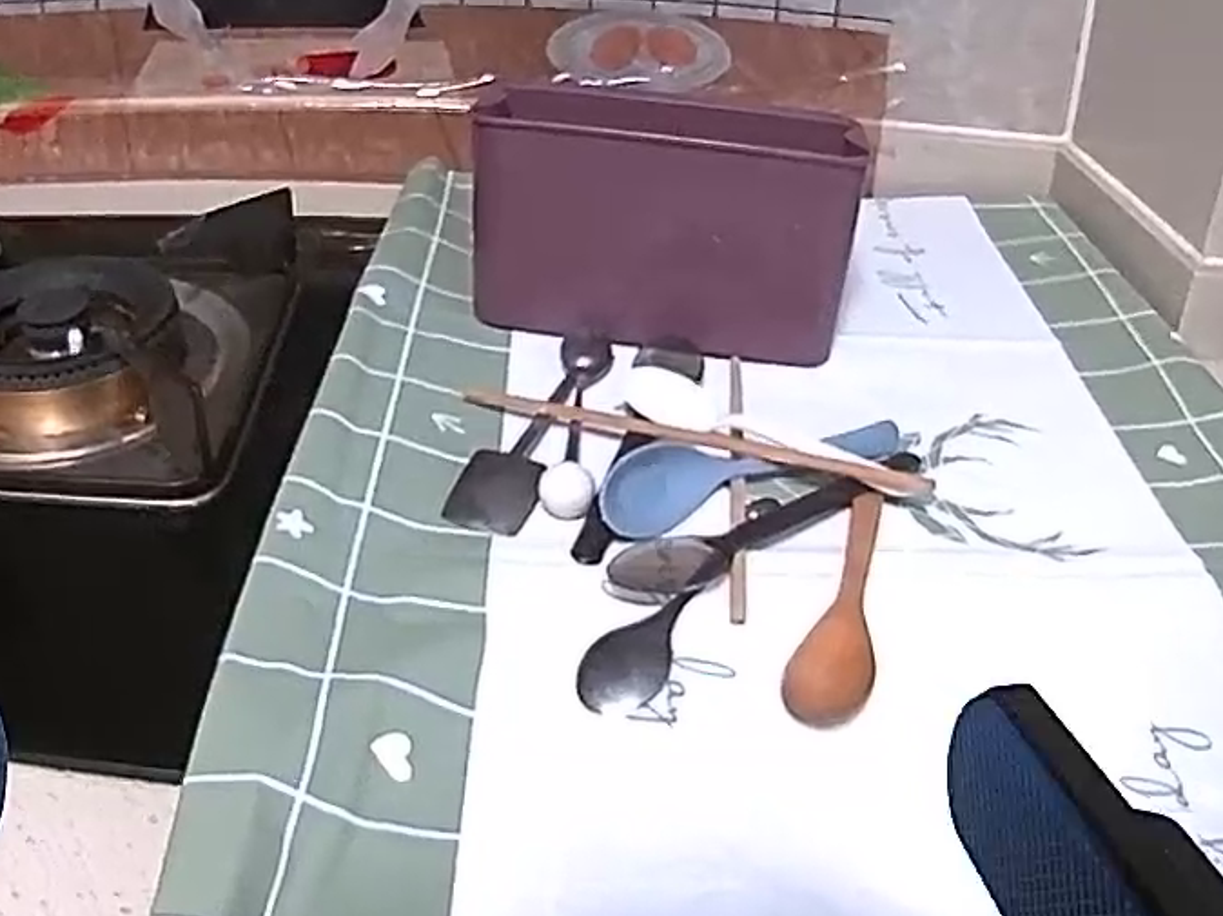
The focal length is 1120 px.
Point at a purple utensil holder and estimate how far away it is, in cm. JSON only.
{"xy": [670, 227], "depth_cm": 51.8}
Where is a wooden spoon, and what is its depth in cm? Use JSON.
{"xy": [837, 644], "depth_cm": 35.6}
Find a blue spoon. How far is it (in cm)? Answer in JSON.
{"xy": [679, 485], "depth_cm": 44.9}
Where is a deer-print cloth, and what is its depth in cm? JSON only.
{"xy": [743, 871], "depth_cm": 28.4}
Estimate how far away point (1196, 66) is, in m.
0.537
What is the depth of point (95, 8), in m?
0.694
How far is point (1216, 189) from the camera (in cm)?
52.1
